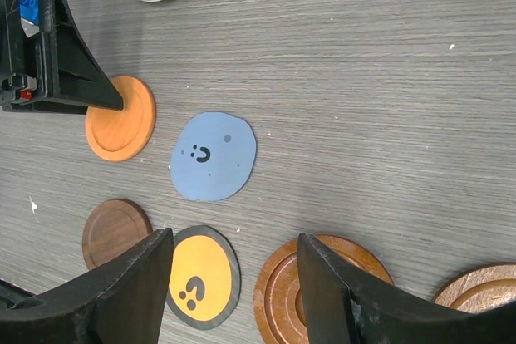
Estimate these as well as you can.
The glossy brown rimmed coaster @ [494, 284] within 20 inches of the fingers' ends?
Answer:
Yes.
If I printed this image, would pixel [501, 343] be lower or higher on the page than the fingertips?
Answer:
Lower.
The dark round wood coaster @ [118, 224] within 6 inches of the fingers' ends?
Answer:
No.
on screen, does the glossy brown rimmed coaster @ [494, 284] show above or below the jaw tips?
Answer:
Below.
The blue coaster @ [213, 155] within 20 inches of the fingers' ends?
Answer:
Yes.
